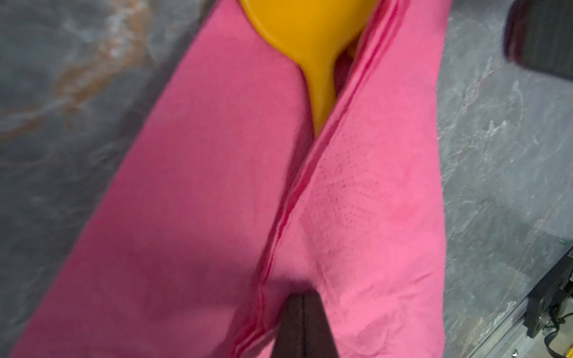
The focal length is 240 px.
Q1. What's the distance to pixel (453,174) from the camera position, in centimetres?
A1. 12.3 centimetres

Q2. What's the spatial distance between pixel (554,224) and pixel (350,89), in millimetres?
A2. 287 millimetres

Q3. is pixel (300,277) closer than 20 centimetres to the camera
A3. yes

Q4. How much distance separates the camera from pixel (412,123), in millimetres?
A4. 87 millimetres

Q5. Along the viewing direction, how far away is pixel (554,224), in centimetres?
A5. 21.9 centimetres

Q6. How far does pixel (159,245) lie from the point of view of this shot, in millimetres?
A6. 67 millimetres

